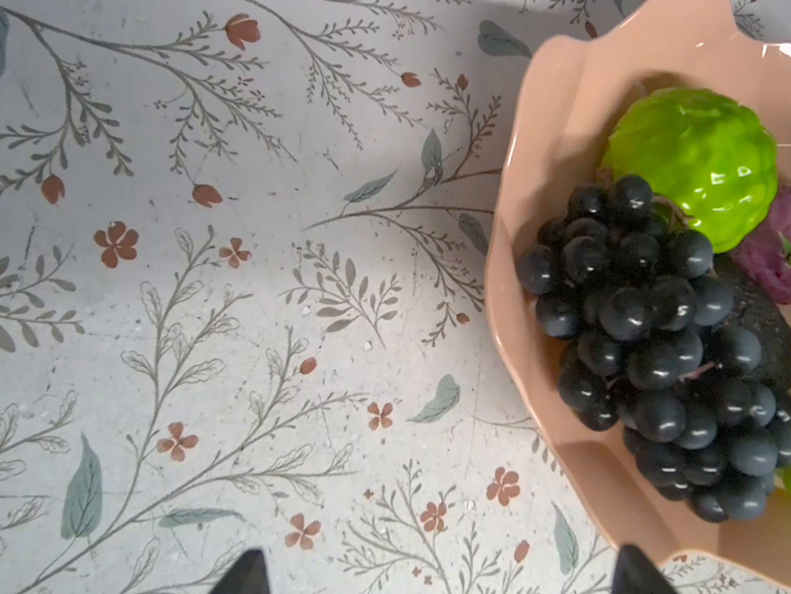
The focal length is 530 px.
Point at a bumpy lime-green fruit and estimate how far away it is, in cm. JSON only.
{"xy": [696, 142], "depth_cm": 21.9}
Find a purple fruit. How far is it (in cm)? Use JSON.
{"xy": [790, 250], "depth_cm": 24.6}
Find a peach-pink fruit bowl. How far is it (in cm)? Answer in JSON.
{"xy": [680, 44], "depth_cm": 25.8}
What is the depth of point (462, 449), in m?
0.248
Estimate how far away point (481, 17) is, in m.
0.282
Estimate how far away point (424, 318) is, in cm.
25.2
